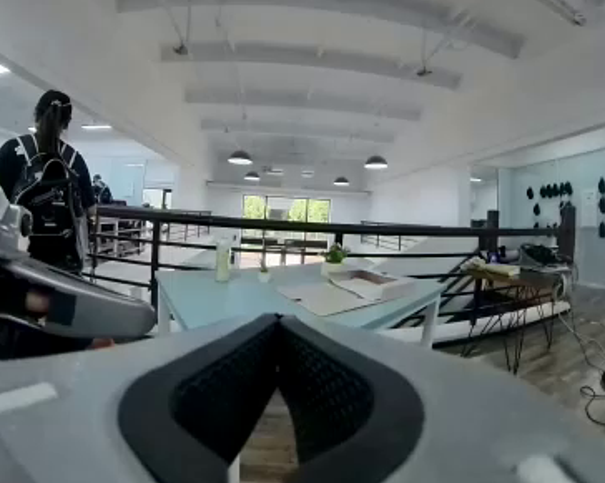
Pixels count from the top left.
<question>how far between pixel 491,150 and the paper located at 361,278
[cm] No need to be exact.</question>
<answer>383 cm</answer>
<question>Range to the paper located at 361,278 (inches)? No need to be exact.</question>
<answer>51 in</answer>
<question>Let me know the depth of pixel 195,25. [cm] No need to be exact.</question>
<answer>261 cm</answer>
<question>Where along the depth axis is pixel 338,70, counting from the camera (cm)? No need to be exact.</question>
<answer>385 cm</answer>
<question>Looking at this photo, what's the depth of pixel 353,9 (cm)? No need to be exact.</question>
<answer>219 cm</answer>
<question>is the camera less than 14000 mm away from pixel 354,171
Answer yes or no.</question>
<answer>Yes</answer>
